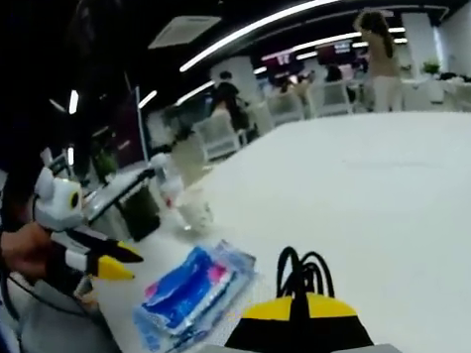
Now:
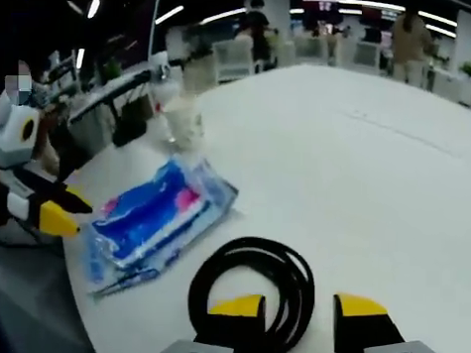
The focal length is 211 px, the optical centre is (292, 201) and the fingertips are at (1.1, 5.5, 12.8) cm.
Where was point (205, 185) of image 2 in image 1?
[228, 259]
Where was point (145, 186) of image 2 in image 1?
[179, 270]
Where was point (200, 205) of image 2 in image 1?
[229, 275]
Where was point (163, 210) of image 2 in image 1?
[199, 285]
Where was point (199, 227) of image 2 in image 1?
[233, 292]
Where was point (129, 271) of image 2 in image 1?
[182, 336]
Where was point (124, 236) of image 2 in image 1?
[172, 311]
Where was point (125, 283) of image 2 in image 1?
[180, 346]
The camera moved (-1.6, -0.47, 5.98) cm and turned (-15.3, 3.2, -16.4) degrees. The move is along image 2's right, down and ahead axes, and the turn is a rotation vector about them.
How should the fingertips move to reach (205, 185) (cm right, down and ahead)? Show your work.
Match in image 1: (228, 259)
Lens distortion: small
Without the rotation = (228, 259) rotated by (15.3, -3.2, 16.4) degrees = (211, 181)
Shift in x = 211 - 205 = 6 px, too small to triangulate
Estimated depth ≈ 22.7 cm
Right of the camera ≈ -10.0 cm
Down from the camera ≈ -1.9 cm
From the fingertips = (right, down, depth) - fingertips = (-10.0, -1.9, 22.7) - (1.1, 5.5, 12.8) = (-11.1, -7.4, 9.9) cm
If I closed now, would that point be between the fingertips? no
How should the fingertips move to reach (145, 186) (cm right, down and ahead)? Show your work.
Match in image 1: (179, 270)
Lens distortion: too large to triangulate
Estimated depth ≈ 21.7 cm
Right of the camera ≈ -18.4 cm
Down from the camera ≈ -1.9 cm
From the fingertips = (right, down, depth) - fingertips = (-18.4, -1.9, 21.7) - (1.1, 5.5, 12.8) = (-19.5, -7.4, 8.9) cm
If I closed now, would that point be between the fingertips? no
